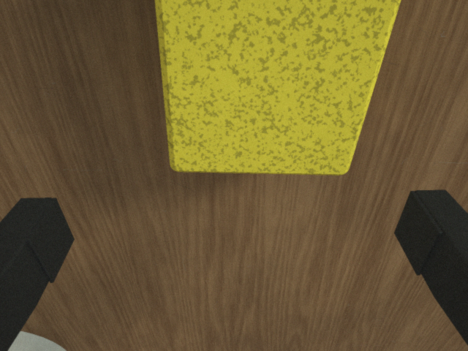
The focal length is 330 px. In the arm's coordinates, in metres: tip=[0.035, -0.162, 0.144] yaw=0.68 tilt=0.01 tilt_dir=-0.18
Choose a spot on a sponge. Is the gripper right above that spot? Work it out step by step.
Sponge: pixel (269, 82)
Going straight down, the gripper lands at: (231, 129)
Error right in the picture: about 0.010 m
Error up in the picture: about 0.037 m
Picture right, in the arm's axes = (cos(yaw), sin(yaw)) = (cos(0.68), sin(0.68)) = (0.778, 0.629)
Picture up, in the arm's axes = (-sin(yaw), cos(yaw)) = (-0.629, 0.778)
Move = error right * picture right + error up * picture up = 0.010 * (0.778, 0.629) + 0.037 * (-0.629, 0.778) = (-0.015, 0.035) m
New position = tip + move = (0.035, -0.162) + (-0.015, 0.035) = (0.020, -0.127) m
Length of the move = sqrt((-0.015)^2 + 0.035^2) = 0.038 m
Lined up (within 0.02 m)? 0.038 >= 0.02, so no
